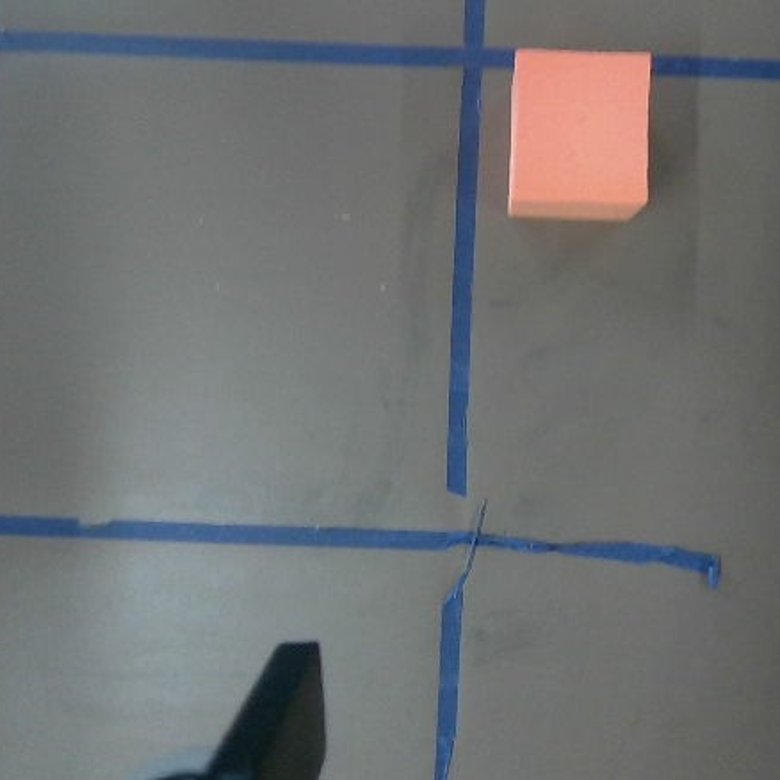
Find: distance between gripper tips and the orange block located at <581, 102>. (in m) Close to 0.252 metres.
